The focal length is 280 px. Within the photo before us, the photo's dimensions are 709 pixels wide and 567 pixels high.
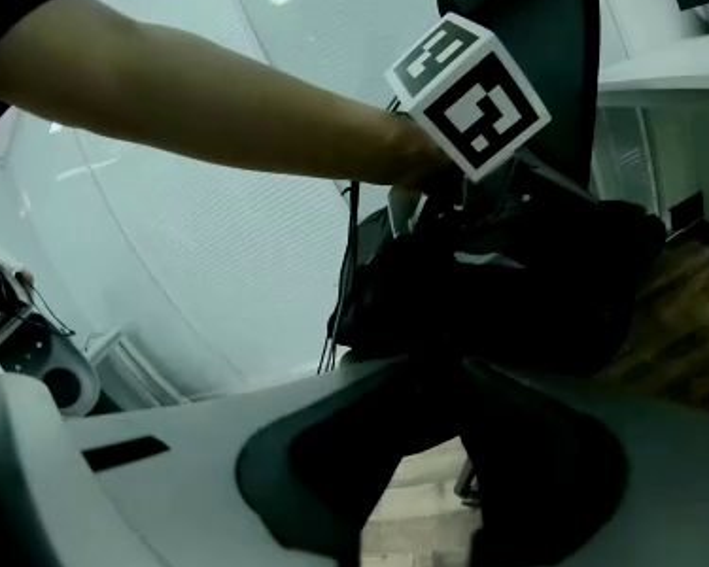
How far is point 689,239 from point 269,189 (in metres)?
1.843

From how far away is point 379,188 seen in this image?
1.033 metres

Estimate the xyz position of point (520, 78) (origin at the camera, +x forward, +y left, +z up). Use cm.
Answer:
(11.5, -9.1, 11.5)

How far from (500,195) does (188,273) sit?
5.379ft

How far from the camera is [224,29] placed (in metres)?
0.837

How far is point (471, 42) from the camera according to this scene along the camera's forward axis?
0.372 ft

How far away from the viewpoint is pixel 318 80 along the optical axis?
87.3 cm

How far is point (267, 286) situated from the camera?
4.587ft

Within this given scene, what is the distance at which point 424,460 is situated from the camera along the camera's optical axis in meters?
1.000

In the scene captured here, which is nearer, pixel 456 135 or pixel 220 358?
pixel 456 135

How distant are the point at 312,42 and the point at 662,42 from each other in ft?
4.497

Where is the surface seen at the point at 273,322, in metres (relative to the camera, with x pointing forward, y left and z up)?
(1.516, 0.414, -0.202)

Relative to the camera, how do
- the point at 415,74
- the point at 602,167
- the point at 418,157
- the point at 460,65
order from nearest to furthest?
the point at 460,65, the point at 415,74, the point at 418,157, the point at 602,167

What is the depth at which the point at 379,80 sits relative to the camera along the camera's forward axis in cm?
82.4

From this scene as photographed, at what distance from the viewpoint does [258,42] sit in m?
0.841

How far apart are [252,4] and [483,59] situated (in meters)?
1.212
